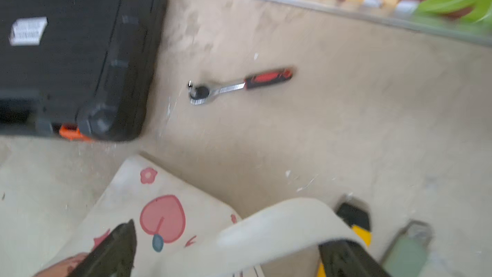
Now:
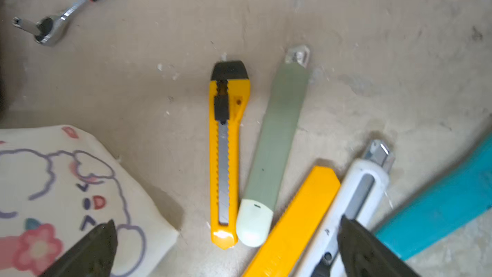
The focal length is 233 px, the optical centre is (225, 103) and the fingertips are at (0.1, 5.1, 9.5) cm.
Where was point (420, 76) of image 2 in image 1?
out of view
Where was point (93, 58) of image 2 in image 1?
[230, 134]
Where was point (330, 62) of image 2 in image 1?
[448, 254]
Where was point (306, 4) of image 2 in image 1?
[437, 191]
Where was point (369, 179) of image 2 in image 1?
out of view
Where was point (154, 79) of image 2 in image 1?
[279, 180]
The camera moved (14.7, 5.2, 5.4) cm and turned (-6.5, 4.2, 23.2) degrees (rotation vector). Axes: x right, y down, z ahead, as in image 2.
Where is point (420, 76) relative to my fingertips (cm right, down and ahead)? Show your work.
Same point in image 1: out of view, so can't triangulate
Depth by eye ≈ 19.0 cm
Right of the camera = (x - centre x) * depth / focal length = (420 - 225) * 19.0 / 233 = 15.9 cm
Down from the camera = (y - centre y) * depth / focal length = (76 - 103) * 19.0 / 233 = -2.2 cm
Offset = (right, down, depth) - fingertips = (15.9, -2.2, 19.0) - (0.1, 5.1, 9.5) = (15.8, -7.3, 9.5) cm
Between the fingers? no
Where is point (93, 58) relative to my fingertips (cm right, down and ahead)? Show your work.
Same point in image 1: (230, 134)
Lens distortion: small
Corrected for the turn = (230, 134) rotated by (6.5, -4.2, -23.2) degrees = (220, 107)
Disparity in x = 220 - 93 = 127 px
Pixels from centre = 220 - 225 = -5 px
Depth = (focal length * move right - pixels from centre * move ahead) / disparity = (233 * 14.7 - (-5) * 5.4) / 127 = (3425.1 - (-27)) / 127 = 3452.1 / 127 = 27.2 cm
Right of the camera ≈ -15.4 cm
Down from the camera ≈ -4.9 cm
Offset = (right, down, depth) - fingertips = (-15.4, -4.9, 27.2) - (0.1, 5.1, 9.5) = (-15.5, -10.0, 17.7) cm
Between the fingers? no
